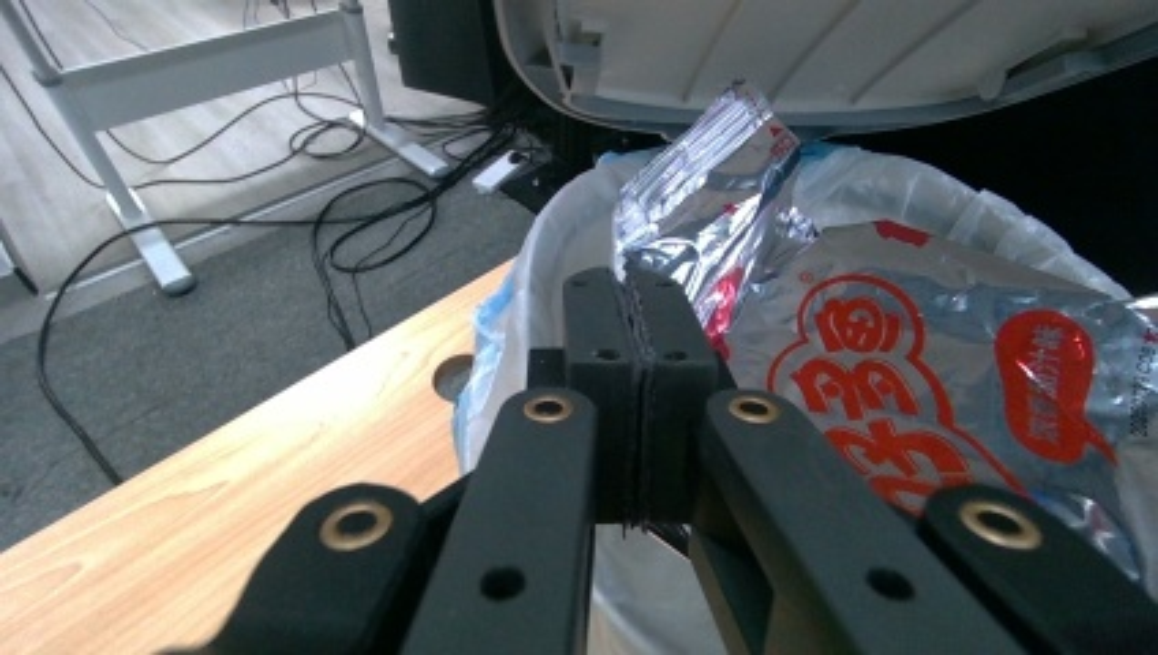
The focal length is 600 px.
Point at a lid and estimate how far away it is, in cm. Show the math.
Pixel: (820, 53)
Edges: (514, 65), (1118, 65)
Apparent size = 1118 - 514 = 604 px
Actual size ≈ 18.1 cm
Distance = focal length × actual size / apparent size = 600 × 18.1 / 604 = 18.0 cm
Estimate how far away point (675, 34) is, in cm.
17.3
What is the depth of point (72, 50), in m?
2.226
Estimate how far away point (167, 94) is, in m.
1.482
